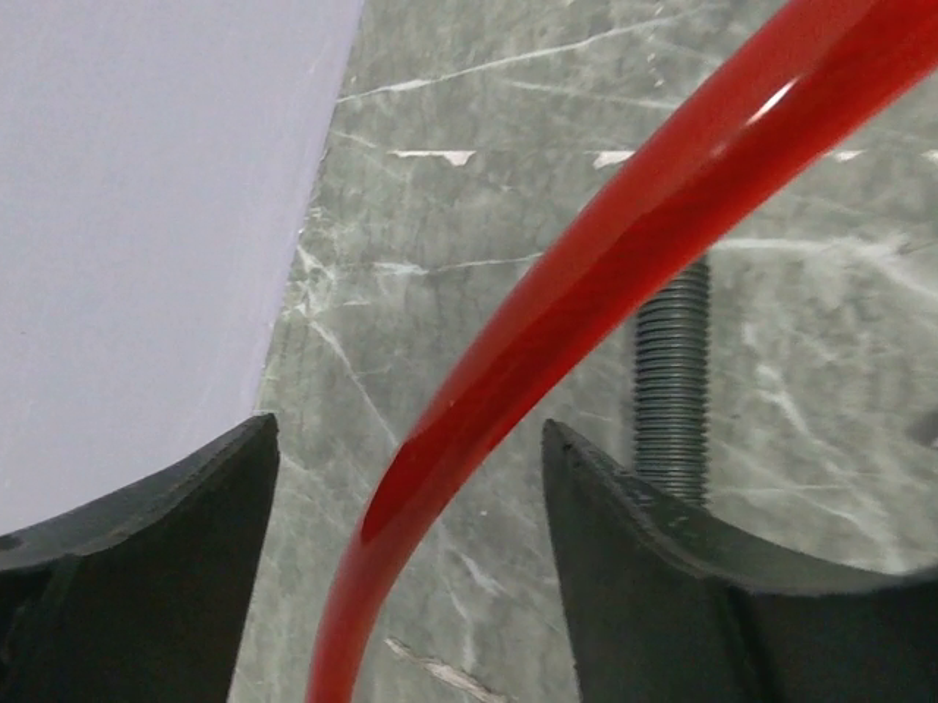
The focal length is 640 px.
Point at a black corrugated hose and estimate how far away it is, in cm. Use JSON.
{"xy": [671, 318], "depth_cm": 21.7}
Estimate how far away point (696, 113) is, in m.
0.067
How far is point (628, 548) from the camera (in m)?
0.082
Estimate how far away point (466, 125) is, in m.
0.303
